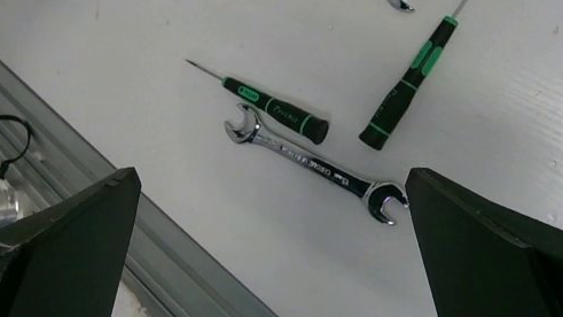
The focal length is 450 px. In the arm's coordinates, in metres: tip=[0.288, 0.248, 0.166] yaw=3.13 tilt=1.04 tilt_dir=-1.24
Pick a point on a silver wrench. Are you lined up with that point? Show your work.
Silver wrench: at (375, 193)
Where the gripper would land, going straight down: (402, 165)
Error right in the picture ~ -0.019 m
Error up in the picture ~ -0.019 m
Picture right, in the arm's axes = (cos(yaw), sin(yaw)) = (cos(3.13), sin(3.13)) = (-1.000, 0.012)
Picture up, in the arm's axes = (-sin(yaw), cos(yaw)) = (-0.012, -1.000)
Move = error right * picture right + error up * picture up = -0.019 * (-1.000, 0.012) + (-0.019) * (-0.012, -1.000) = (0.019, 0.019) m
New position = tip + move = (0.288, 0.248) + (0.019, 0.019) = (0.307, 0.267) m
Length of the move = sqrt(0.019**2 + 0.019**2) = 0.027 m
Lined up (within 0.02 m)? 0.027 >= 0.02, so no
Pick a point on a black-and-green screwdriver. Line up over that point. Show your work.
Black-and-green screwdriver: at (395, 103)
Where the gripper would land, going straight down: (402, 165)
Error right in the picture ~ -0.001 m
Error up in the picture ~ 0.040 m
Picture right, in the arm's axes = (cos(yaw), sin(yaw)) = (cos(3.13), sin(3.13)) = (-1.000, 0.012)
Picture up, in the arm's axes = (-sin(yaw), cos(yaw)) = (-0.012, -1.000)
Move = error right * picture right + error up * picture up = -0.001 * (-1.000, 0.012) + 0.040 * (-0.012, -1.000) = (0.001, -0.040) m
New position = tip + move = (0.288, 0.248) + (0.001, -0.040) = (0.289, 0.208) m
Length of the move = sqrt(0.001**2 + (-0.040)**2) = 0.040 m
Already lined up (within 0.02 m)? 0.040 >= 0.02, so no
